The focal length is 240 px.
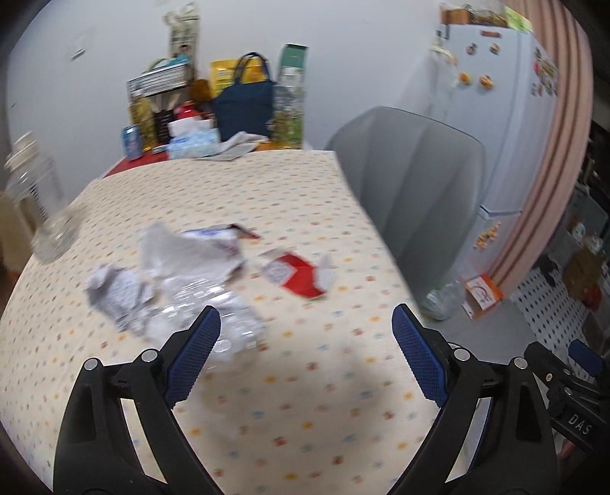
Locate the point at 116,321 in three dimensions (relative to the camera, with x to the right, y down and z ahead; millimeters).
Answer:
(-194, 80, 173)

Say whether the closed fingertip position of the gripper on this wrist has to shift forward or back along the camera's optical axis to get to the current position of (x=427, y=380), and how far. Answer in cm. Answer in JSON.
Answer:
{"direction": "back", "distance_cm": 6.2}

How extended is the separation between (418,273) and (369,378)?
1.420ft

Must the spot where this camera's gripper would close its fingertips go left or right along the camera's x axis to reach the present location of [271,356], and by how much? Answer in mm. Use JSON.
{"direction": "left", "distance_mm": 29}

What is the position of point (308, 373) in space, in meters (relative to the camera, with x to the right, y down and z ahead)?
(0.003, 0.110, 0.176)

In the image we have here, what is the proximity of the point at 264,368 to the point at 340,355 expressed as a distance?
0.222 feet

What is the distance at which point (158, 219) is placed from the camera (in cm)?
32.6

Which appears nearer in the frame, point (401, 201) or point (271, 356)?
point (271, 356)

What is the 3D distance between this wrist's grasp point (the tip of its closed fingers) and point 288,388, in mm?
91

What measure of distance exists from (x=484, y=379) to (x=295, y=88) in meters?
0.640

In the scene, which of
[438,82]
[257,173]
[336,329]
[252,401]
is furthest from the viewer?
[438,82]

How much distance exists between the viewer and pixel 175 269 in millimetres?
207

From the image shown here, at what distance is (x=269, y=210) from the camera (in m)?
0.360

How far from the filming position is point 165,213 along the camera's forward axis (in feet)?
1.118

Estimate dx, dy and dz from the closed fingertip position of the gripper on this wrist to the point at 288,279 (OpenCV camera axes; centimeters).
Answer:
(-1.8, 0.4, 12.6)

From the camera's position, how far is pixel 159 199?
0.373m

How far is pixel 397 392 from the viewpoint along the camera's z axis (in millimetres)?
161

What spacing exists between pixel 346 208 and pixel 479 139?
854 millimetres

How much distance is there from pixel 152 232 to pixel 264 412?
0.575 feet

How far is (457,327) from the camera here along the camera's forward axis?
0.991 meters

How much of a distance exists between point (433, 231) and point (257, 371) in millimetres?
498

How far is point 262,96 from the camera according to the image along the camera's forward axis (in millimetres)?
567

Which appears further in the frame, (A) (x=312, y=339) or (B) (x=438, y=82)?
(B) (x=438, y=82)

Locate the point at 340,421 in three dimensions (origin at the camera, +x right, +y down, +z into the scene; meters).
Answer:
(0.028, 0.139, 0.144)

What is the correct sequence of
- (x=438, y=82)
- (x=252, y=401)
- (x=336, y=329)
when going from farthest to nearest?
(x=438, y=82) > (x=336, y=329) > (x=252, y=401)

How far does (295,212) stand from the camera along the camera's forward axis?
361 millimetres

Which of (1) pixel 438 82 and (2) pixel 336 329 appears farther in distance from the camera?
(1) pixel 438 82
